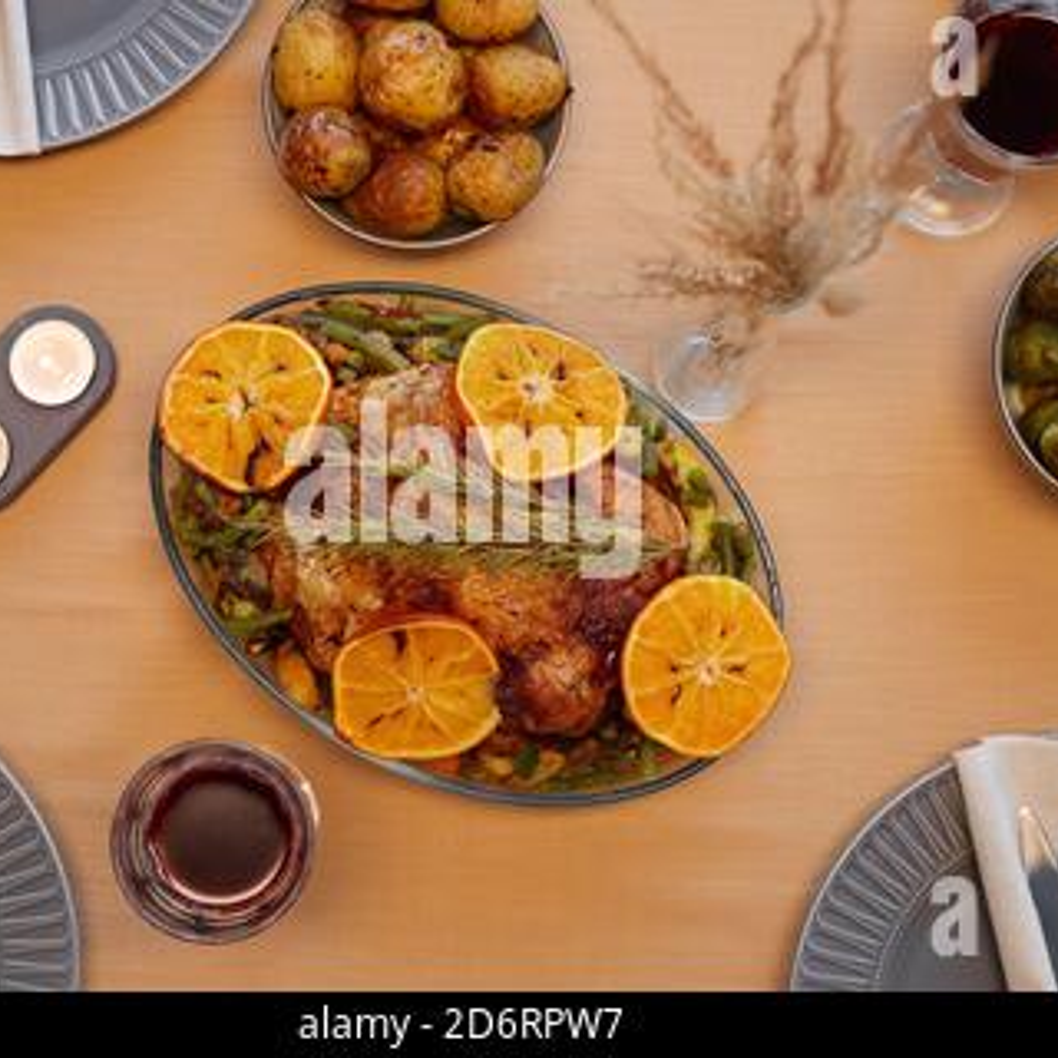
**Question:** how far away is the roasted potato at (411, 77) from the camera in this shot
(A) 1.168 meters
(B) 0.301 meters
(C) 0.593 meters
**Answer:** (A)

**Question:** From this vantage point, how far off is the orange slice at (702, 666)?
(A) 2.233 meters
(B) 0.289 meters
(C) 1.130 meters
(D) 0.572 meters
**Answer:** (C)

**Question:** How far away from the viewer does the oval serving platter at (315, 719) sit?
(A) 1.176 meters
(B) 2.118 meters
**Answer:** (A)

